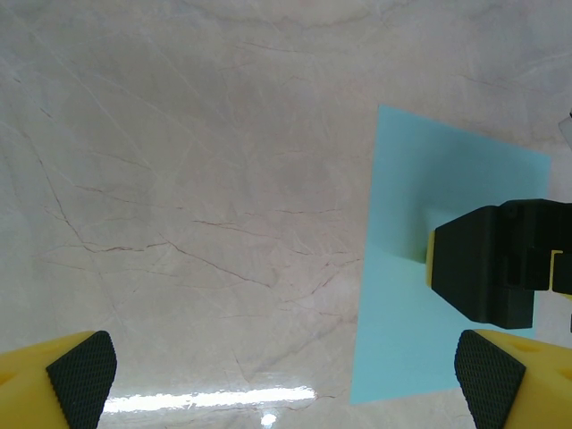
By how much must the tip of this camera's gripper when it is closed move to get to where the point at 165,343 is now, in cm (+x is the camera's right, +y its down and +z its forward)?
(-5.7, 2.7, 7.8)

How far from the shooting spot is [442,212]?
248 mm

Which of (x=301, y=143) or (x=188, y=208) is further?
(x=301, y=143)

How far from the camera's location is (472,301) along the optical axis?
178mm

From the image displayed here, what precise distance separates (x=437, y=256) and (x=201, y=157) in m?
0.145

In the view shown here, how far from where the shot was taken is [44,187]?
0.148m

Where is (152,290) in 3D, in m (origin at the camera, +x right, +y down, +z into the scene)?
(-0.062, 0.036, 0.167)

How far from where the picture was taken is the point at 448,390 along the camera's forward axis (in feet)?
0.836

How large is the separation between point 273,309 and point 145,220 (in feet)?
0.274

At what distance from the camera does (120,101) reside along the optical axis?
0.160 meters

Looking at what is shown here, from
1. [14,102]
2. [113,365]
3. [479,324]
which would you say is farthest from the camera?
[479,324]

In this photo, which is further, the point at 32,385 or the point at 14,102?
the point at 14,102

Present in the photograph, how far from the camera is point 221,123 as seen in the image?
180mm

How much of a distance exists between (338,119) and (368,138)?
0.97 inches

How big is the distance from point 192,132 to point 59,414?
0.430 ft

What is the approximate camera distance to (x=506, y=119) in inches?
10.86

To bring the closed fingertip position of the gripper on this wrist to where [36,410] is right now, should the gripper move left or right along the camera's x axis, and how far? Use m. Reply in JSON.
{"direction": "left", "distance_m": 0.047}

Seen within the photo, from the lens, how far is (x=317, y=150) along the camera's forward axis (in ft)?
0.670

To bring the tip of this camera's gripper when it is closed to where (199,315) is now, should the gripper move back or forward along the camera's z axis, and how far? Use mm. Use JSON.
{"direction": "forward", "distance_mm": 84}

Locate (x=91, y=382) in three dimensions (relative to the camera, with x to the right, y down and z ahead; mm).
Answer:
(-45, 40, 83)

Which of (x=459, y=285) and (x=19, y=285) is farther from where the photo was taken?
(x=459, y=285)

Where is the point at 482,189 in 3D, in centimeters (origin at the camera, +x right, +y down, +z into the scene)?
(15.4, -2.0, 26.6)

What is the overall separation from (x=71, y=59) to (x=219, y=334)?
146 millimetres

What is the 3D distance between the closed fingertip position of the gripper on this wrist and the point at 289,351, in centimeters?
11.4

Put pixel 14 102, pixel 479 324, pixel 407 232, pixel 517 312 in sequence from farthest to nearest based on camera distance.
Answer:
pixel 479 324, pixel 407 232, pixel 517 312, pixel 14 102

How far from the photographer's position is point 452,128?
251 mm

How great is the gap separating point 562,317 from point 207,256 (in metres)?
0.332
